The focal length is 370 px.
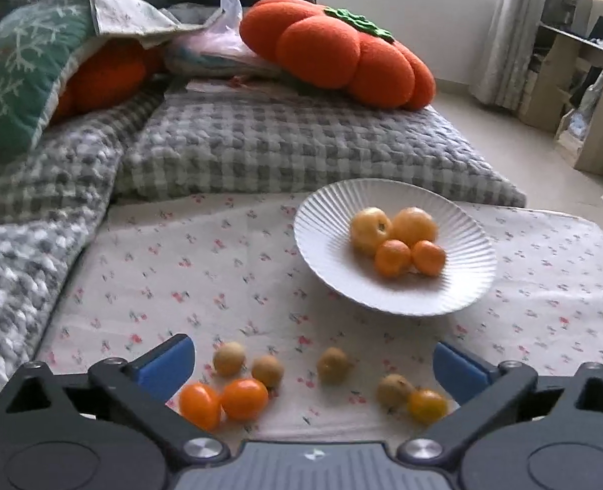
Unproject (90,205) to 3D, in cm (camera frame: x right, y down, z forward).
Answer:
(-25.0, -4.8, 39.0)

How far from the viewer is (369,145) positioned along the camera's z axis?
49.6 cm

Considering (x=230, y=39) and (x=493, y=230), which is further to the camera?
(x=230, y=39)

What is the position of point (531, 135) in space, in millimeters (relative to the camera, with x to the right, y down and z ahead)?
(1406, -684, 1907)

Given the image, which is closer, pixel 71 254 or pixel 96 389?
pixel 96 389

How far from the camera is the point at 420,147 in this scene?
510 millimetres

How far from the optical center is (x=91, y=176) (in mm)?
400

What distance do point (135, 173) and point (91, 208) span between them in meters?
0.079

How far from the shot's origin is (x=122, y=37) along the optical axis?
0.519 m

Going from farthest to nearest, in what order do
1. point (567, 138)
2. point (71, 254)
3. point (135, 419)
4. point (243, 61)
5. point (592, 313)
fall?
point (567, 138) > point (243, 61) > point (592, 313) > point (71, 254) > point (135, 419)

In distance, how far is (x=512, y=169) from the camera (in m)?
1.508

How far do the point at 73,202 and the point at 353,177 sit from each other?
360 millimetres

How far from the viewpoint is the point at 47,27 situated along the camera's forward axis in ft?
1.273

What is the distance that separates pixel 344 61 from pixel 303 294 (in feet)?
1.179

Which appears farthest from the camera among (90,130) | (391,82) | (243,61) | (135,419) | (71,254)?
(243,61)

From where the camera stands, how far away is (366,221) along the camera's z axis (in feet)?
1.248

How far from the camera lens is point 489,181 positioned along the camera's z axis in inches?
20.24

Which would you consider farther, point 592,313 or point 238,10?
point 238,10

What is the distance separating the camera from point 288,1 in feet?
1.923

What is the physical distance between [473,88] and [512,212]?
2.141m

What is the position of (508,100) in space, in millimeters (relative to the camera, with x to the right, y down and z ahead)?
(1367, -977, 2073)

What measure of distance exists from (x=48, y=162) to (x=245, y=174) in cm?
27.0

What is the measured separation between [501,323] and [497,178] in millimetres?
269
